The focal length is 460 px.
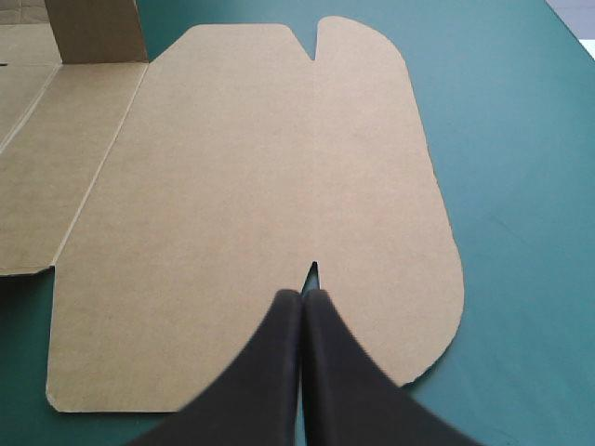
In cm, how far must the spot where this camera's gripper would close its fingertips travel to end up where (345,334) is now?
2.9

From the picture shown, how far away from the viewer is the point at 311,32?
54.8cm

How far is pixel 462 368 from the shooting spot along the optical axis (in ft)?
0.89

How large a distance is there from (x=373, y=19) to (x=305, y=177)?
0.964ft

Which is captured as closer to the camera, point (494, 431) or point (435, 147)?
point (494, 431)

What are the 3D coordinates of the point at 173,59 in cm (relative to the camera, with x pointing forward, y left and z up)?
(50.5, 13.5, 15.5)

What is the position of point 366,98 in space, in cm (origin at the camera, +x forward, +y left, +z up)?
(45.7, -7.0, 10.2)

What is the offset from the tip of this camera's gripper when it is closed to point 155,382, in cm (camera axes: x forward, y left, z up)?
(14.2, 8.2, -7.1)

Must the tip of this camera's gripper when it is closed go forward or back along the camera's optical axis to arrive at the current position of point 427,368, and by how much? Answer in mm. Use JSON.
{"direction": "forward", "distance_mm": 148}

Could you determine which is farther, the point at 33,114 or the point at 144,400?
the point at 33,114

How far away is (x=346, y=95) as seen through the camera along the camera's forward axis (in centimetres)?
46.1

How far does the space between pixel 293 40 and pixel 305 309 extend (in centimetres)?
48.0

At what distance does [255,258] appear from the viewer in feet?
1.06

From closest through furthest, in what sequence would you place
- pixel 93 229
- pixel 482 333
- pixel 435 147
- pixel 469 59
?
pixel 482 333
pixel 93 229
pixel 435 147
pixel 469 59

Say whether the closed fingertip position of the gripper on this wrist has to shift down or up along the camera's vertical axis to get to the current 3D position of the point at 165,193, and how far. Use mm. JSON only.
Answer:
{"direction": "up", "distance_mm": 38}

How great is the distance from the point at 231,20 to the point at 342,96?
0.20 m

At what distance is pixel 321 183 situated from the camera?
0.38 metres

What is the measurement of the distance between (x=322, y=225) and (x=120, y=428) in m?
0.18

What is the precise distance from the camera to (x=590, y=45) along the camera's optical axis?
52.6 centimetres

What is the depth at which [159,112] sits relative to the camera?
43.9cm

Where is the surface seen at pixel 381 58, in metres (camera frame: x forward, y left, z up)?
(0.509, -0.094, 0.158)

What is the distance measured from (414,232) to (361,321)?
8.5 cm

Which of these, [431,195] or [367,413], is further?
[431,195]

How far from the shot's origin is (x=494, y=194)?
366mm

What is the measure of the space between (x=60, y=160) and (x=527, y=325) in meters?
0.38

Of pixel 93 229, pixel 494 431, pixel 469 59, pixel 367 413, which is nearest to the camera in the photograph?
pixel 367 413

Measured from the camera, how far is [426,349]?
0.28m
